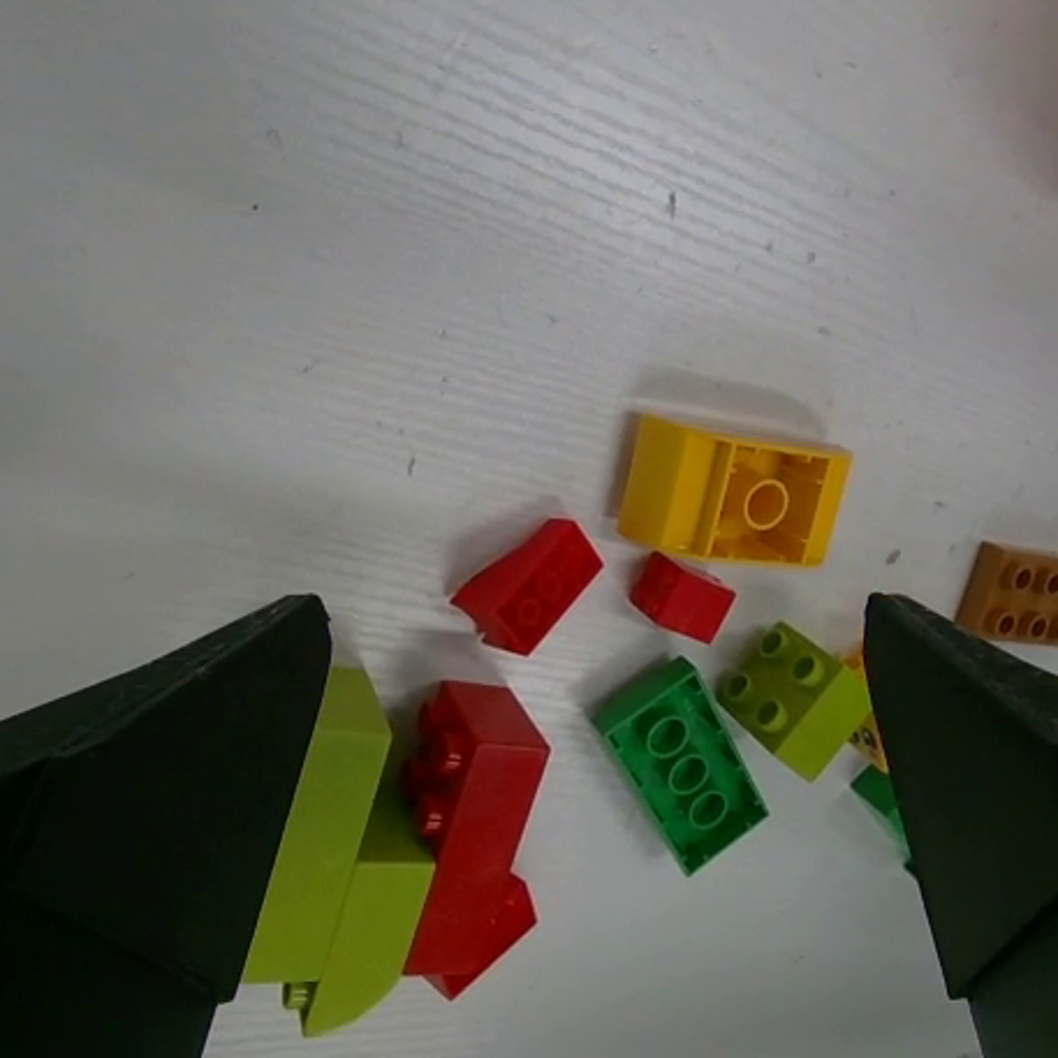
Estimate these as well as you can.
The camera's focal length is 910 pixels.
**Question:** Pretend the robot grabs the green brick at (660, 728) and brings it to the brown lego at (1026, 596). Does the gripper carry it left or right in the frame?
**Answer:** right

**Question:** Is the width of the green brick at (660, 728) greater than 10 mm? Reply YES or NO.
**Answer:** YES

